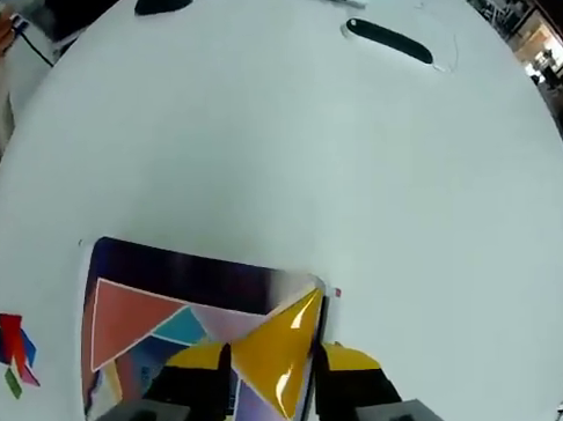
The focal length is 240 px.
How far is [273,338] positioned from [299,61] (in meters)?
0.229

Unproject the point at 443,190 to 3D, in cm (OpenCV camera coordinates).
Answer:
(13.9, -2.0, 17.7)

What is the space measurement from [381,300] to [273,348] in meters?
0.079

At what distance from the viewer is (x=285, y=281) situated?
0.130 m

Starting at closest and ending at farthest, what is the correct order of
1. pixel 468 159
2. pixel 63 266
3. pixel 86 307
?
pixel 86 307, pixel 63 266, pixel 468 159

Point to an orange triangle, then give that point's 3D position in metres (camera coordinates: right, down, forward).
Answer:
(123, 317), at (-0.094, 0.062, 0.112)

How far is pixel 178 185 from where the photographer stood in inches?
6.19

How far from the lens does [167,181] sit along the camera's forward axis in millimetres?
158

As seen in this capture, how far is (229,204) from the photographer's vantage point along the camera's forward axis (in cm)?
15.6

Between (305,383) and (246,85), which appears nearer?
(305,383)

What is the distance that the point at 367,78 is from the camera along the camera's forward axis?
0.674ft

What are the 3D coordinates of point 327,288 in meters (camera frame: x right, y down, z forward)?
(0.027, 0.045, 0.134)

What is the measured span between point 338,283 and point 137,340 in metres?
0.129

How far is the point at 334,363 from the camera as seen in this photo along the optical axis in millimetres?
81

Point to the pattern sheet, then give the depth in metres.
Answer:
[145,267], 0.124 metres

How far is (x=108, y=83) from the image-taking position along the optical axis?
0.605 ft

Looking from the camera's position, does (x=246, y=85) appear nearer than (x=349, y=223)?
No

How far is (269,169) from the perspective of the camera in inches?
6.53

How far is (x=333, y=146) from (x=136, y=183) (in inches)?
5.82
